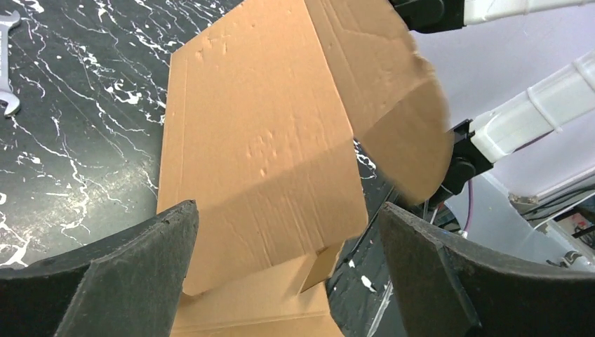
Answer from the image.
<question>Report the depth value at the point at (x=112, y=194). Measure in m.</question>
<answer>0.316 m</answer>
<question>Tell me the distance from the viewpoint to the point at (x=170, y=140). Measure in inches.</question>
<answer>11.7 in</answer>
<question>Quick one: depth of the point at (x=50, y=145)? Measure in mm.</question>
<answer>316 mm</answer>
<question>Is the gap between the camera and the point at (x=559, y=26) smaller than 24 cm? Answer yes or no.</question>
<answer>no</answer>
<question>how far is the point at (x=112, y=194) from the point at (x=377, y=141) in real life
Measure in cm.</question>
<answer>27.6 cm</answer>
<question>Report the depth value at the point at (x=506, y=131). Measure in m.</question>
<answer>0.408 m</answer>
